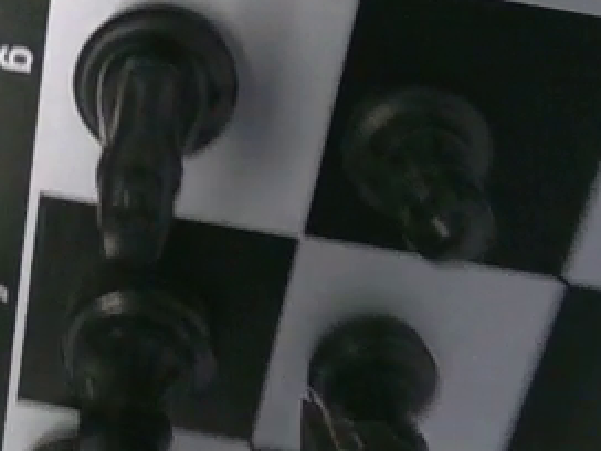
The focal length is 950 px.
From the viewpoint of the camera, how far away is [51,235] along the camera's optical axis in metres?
0.113

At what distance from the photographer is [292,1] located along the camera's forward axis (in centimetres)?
10.2

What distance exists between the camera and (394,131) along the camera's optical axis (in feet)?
0.346

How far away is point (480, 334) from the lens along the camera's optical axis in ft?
0.401

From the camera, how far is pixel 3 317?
118mm

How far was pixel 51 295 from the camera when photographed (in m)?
0.117

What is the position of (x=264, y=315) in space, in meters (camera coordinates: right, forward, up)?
(-0.005, 0.120, -0.011)

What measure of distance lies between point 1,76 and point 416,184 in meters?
0.047

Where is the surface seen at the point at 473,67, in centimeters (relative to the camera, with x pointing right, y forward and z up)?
(1.8, 10.6, 1.7)

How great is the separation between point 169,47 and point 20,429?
0.196 ft

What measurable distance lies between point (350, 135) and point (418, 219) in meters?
0.020

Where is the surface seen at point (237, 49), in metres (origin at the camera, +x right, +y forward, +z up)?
(-0.007, 0.104, 0.019)

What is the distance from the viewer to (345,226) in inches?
4.51

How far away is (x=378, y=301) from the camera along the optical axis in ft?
0.392

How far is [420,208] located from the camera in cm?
9.2

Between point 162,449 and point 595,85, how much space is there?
65 millimetres
